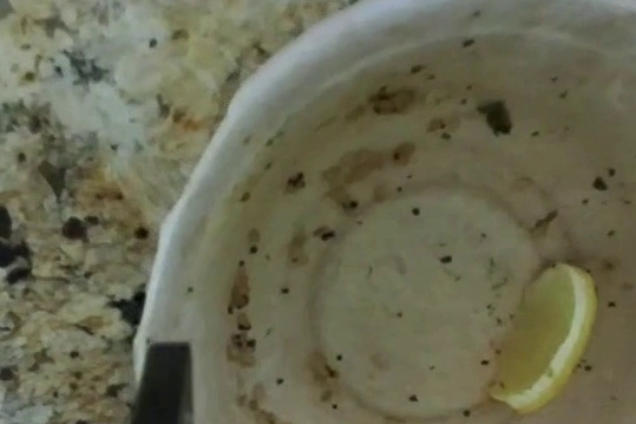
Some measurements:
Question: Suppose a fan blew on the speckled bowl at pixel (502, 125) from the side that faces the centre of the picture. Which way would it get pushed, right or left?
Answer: right

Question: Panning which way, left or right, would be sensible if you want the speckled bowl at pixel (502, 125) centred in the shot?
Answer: right

